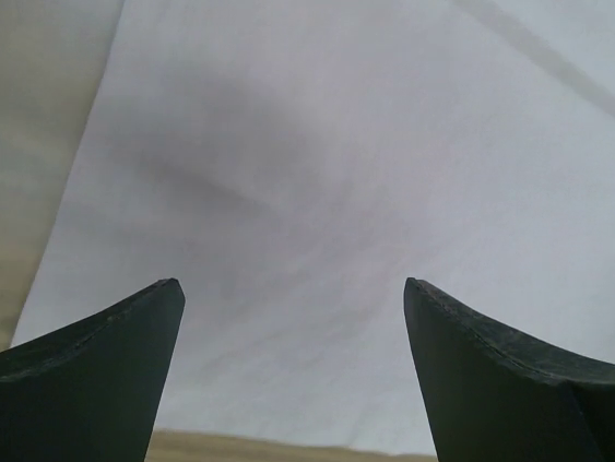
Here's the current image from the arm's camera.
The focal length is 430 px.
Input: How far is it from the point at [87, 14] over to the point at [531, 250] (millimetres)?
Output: approx. 258 mm
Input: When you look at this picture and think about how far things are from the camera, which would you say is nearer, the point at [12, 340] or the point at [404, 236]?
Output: the point at [12, 340]
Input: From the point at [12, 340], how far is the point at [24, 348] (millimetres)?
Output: approx. 126 mm
